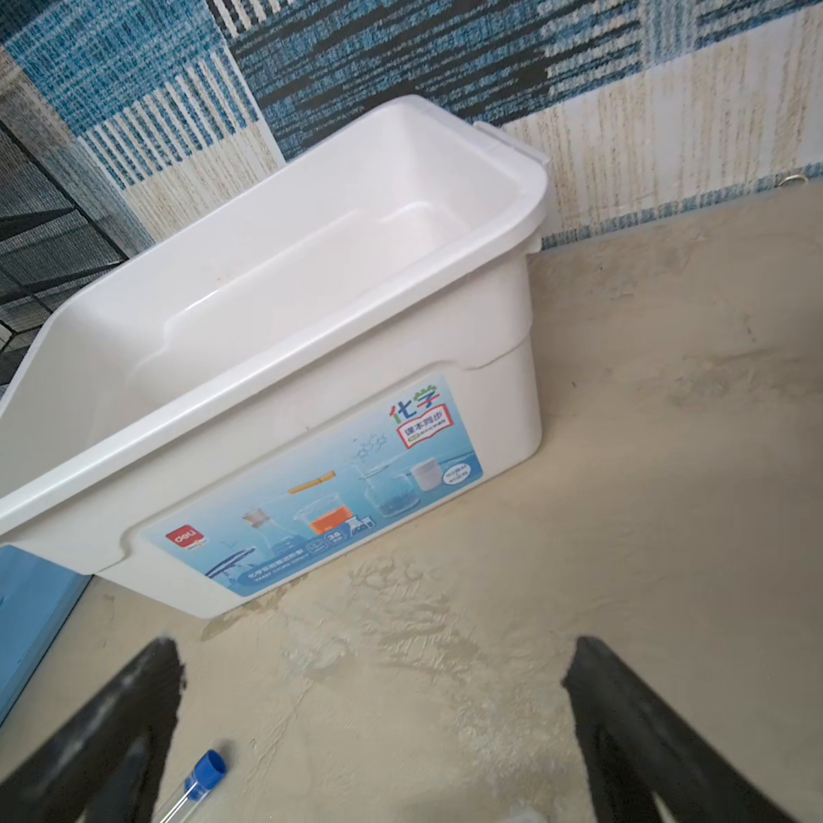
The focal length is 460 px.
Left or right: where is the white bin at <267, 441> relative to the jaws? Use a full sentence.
Measured against the claw, the white bin at <267, 441> lies left.
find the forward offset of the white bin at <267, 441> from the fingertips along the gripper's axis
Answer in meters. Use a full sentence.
The white bin at <267, 441> lies ahead of the gripper tips, along the gripper axis, by 0.134 m.
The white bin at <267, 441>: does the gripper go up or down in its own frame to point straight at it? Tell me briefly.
Shift down.
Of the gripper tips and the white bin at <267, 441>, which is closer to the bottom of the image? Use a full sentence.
The gripper tips are nearer the bottom of the image than the white bin at <267, 441>.
